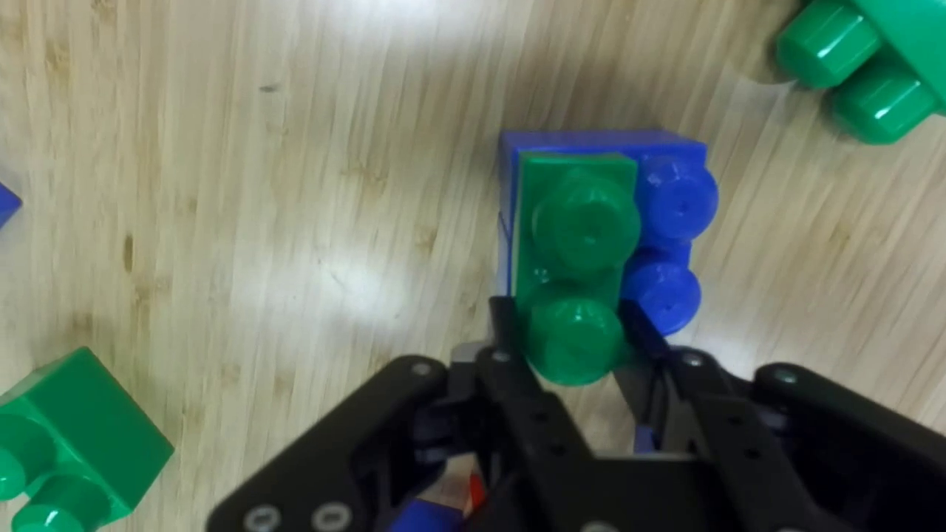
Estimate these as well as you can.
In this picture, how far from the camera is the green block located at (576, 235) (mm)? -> 140 mm.
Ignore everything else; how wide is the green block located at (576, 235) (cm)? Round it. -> 3 cm.
